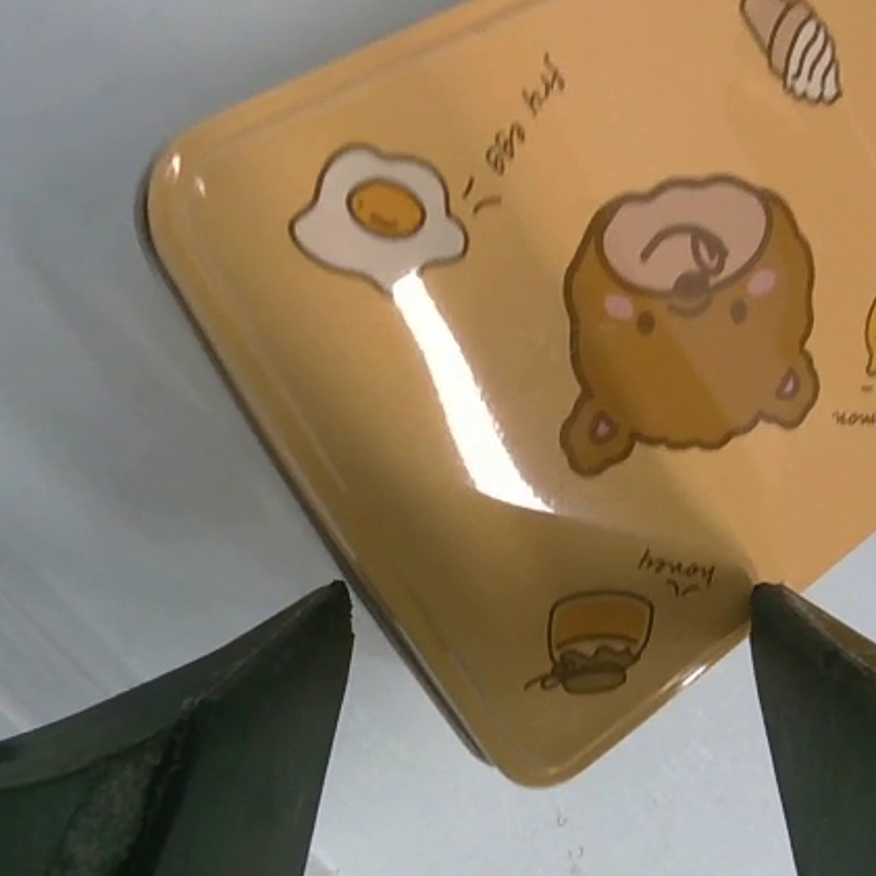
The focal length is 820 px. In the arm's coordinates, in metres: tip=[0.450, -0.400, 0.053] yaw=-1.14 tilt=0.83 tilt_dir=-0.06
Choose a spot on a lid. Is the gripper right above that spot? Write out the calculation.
Lid: pixel (602, 306)
Where the gripper would land: (546, 602)
Error right in the image ≈ 0.005 m
Error up in the image ≈ 0.053 m
Image right, in the arm's axes = (cos(yaw), sin(yaw)) = (cos(-1.14), sin(-1.14)) = (0.418, -0.909)
Image up, in the arm's axes = (-sin(yaw), cos(yaw)) = (0.909, 0.418)
Move = error right × image right + error up × image up = 0.005 × (0.418, -0.909) + 0.053 × (0.909, 0.418) = (0.050, 0.018) m
Target = tip + move = (0.450, -0.400) + (0.050, 0.018) = (0.500, -0.382) m
Distance to move = √(0.050² + 0.018²) = 0.053 m
Lined up (within 0.02 m)? 0.053 ≥ 0.02, so no
